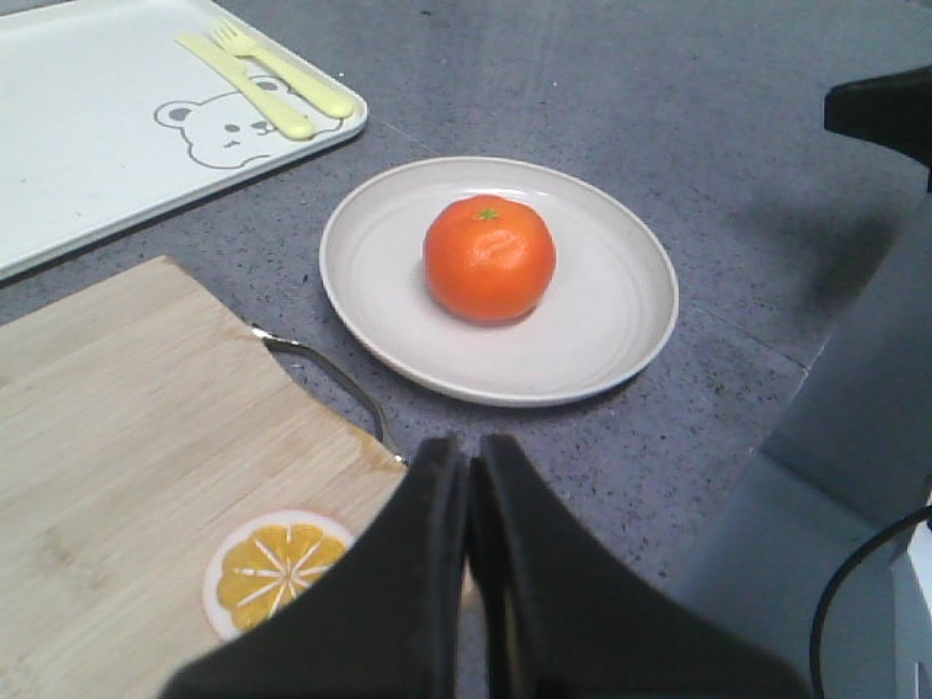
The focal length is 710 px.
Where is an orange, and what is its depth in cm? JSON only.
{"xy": [490, 251], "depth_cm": 35.9}
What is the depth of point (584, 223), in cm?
45.4
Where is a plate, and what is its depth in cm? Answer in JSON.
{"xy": [603, 319], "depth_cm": 40.6}
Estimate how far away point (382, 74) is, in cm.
57.9
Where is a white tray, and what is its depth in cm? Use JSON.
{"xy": [114, 120], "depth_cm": 48.0}
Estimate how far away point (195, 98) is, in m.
0.51
